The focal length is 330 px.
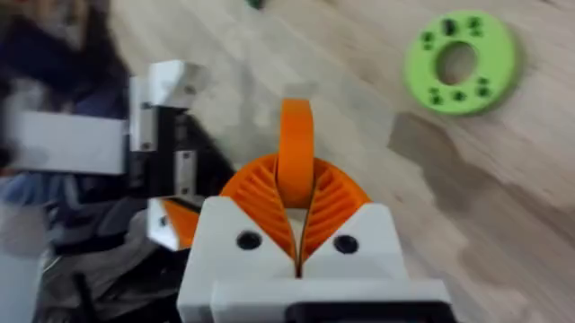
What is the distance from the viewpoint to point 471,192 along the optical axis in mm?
303

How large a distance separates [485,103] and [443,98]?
0.035 metres

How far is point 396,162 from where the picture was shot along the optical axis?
1.152 feet

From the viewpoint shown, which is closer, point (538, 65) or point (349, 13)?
point (538, 65)

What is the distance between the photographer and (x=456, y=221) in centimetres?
31.1

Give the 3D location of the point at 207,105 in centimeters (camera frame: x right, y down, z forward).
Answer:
(-15.1, -9.4, 59.8)

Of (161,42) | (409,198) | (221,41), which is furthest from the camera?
(161,42)

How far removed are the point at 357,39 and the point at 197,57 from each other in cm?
35.1

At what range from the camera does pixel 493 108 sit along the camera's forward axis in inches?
11.39

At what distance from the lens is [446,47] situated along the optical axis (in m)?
0.300

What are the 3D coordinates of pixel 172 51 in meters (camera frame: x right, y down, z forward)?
(-0.246, -0.220, 0.683)

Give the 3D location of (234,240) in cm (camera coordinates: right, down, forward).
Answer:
(-2.3, 3.4, 13.5)

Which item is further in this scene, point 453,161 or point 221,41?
point 221,41

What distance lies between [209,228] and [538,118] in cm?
27.6

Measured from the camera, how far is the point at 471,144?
302 mm

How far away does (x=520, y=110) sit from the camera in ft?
0.906

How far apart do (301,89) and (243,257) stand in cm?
34.2

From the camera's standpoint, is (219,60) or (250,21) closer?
(250,21)

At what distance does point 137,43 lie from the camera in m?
0.810

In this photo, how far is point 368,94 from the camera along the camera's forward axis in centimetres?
37.2

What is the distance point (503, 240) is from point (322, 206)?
213 mm

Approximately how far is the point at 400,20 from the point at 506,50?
4.53 inches

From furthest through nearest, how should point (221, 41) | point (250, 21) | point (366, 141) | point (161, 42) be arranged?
point (161, 42)
point (221, 41)
point (250, 21)
point (366, 141)
